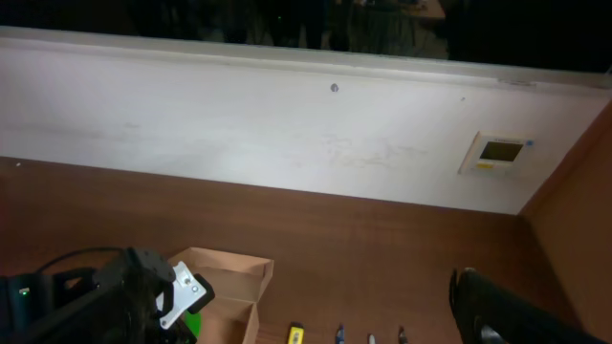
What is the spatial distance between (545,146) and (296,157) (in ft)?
1.95

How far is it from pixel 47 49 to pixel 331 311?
2.864ft

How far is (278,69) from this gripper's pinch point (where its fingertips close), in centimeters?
63.6

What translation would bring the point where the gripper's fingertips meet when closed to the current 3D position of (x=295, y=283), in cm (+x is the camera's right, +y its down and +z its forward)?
(-1.8, 21.7, 60.3)

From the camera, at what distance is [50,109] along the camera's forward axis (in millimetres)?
828

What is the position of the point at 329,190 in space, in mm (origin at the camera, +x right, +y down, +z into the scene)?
(76, 56, 902)

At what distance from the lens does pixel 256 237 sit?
0.78 m

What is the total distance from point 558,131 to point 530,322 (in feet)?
2.70

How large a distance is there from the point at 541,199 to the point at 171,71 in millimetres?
982

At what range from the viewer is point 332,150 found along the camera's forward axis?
80.4 centimetres

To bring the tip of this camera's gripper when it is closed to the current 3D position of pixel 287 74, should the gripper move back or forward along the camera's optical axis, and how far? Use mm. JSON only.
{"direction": "forward", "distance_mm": 585}

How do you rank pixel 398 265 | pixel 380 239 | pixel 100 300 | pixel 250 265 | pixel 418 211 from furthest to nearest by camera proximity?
1. pixel 418 211
2. pixel 380 239
3. pixel 398 265
4. pixel 250 265
5. pixel 100 300

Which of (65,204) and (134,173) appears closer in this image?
(65,204)

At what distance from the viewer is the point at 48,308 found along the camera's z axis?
0.28 meters

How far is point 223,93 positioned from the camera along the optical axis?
0.73m

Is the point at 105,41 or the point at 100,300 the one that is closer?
the point at 100,300

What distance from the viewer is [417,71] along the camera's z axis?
64.6cm

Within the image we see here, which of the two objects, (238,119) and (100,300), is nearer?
(100,300)

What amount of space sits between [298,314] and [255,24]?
637 mm

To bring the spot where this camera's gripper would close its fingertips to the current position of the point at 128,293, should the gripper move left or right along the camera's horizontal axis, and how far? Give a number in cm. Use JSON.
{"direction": "left", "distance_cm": 4.6}

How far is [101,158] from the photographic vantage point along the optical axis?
92.7cm

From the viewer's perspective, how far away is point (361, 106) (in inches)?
27.95

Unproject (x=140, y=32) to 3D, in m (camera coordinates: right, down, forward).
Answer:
(-0.389, -0.333, 0.734)

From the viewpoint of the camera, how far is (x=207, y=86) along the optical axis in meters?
0.72

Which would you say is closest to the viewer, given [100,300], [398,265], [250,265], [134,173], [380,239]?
[100,300]

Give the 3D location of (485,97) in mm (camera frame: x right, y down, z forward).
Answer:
(390, -158, 660)

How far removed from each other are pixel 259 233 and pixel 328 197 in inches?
8.94
